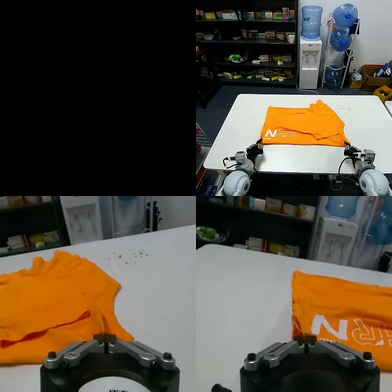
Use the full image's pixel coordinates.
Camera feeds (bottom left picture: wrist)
Q1. distance from camera to the shirt at (30, 303) (cm)? Return JSON.
A1. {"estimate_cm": 35.0}

Q2. Could you estimate how far point (175, 292) is from the camera (cm)? Return JSON.
A2. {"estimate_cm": 31.3}

Q3. So how far is the shirt at (30, 303) from point (14, 219) (cm)? Return JSON.
A3. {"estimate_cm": 178.3}

Q4. Quick sanity check: point (14, 219) more than 430 cm out from the camera? Return JSON.
A4. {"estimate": false}

Q5. What's the camera's distance to point (21, 242) (cm)? Return JSON.
A5. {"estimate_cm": 179.4}

Q6. checking depth order, point (69, 333) or point (81, 291) nearer the camera? Return JSON.
A6. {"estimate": "point (69, 333)"}

